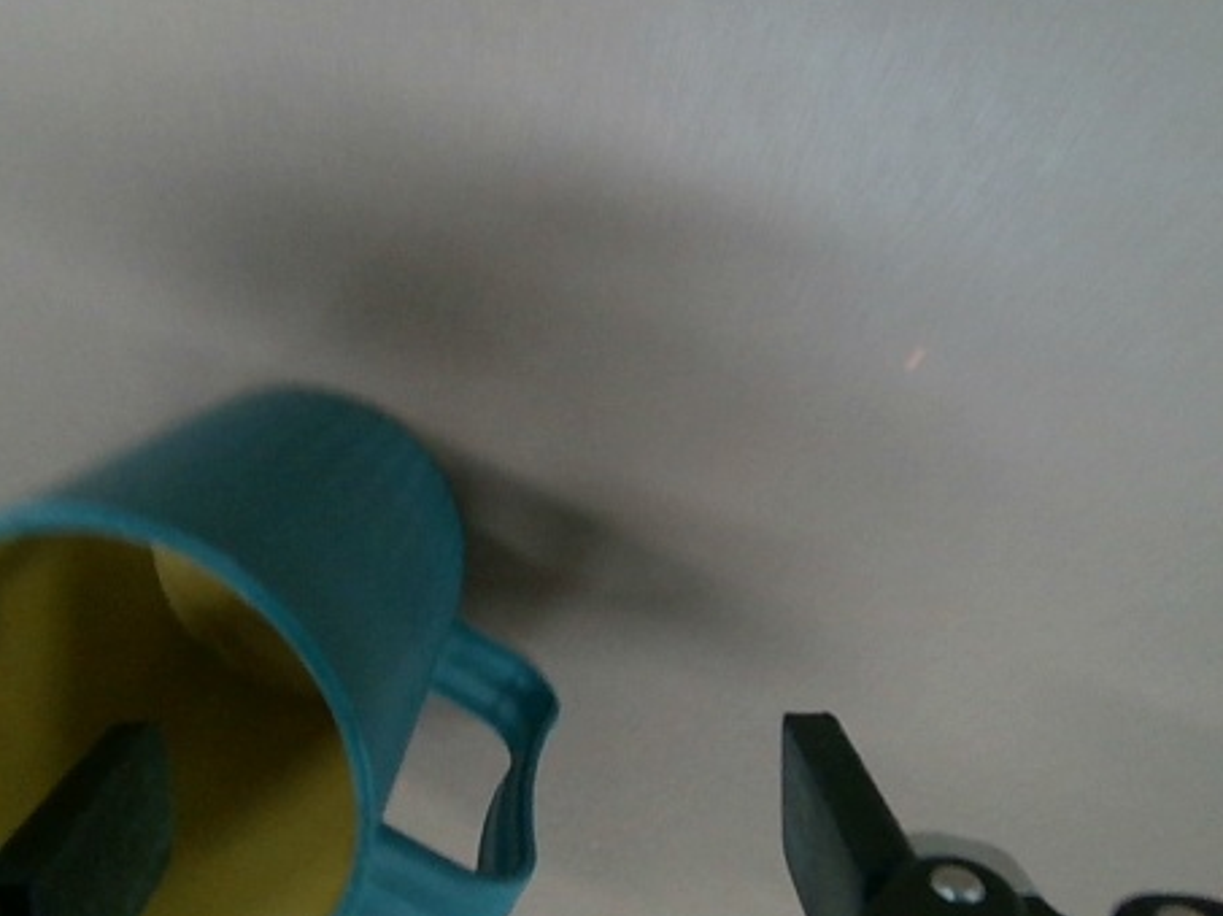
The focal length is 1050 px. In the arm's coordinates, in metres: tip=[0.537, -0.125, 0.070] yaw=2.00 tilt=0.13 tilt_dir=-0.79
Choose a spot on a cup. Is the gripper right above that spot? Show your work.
Cup: at (187, 676)
Spot straight below the gripper: (531, 569)
Error right in the image ≈ -0.074 m
Error up in the image ≈ -0.021 m
Image right, in the arm's axes = (cos(yaw), sin(yaw)) = (cos(2.00), sin(2.00)) = (-0.416, 0.909)
Image up, in the arm's axes = (-sin(yaw), cos(yaw)) = (-0.909, -0.416)
Move = error right * image right + error up * image up = -0.074 * (-0.416, 0.909) + (-0.021) * (-0.909, -0.416) = (0.050, -0.059) m
Goal = tip + move = (0.537, -0.125) + (0.050, -0.059) = (0.587, -0.184) m
Distance to move = sqrt(0.050^2 + (-0.059)^2) = 0.077 m
Lined up (within 0.02 m)? 0.077 >= 0.02, so no
